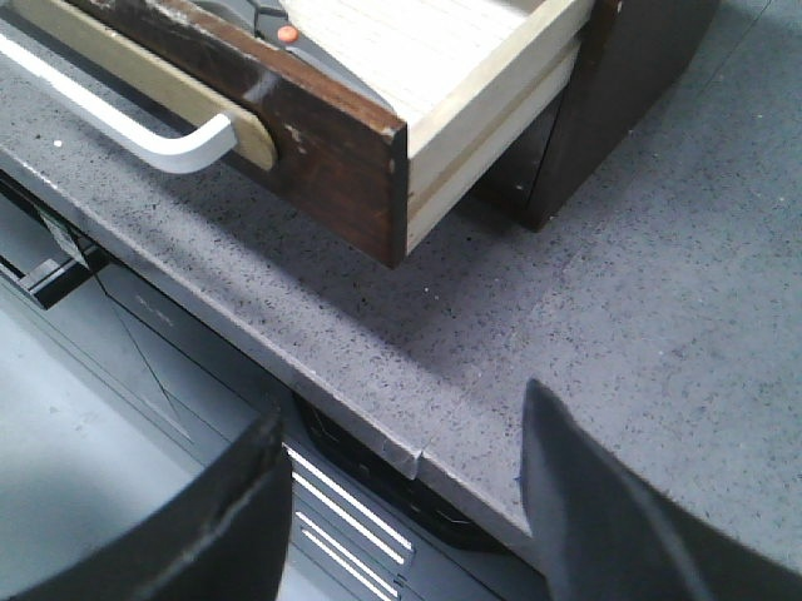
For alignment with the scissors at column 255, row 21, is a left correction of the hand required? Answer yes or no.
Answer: yes
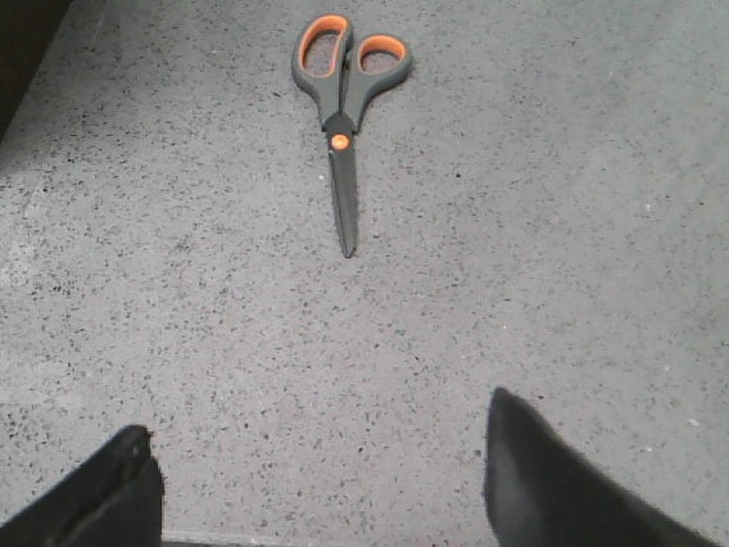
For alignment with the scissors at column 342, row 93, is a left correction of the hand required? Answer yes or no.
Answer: no
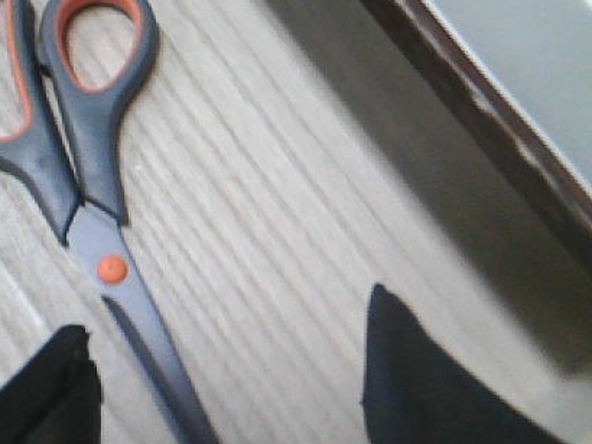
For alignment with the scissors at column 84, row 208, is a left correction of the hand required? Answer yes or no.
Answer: yes
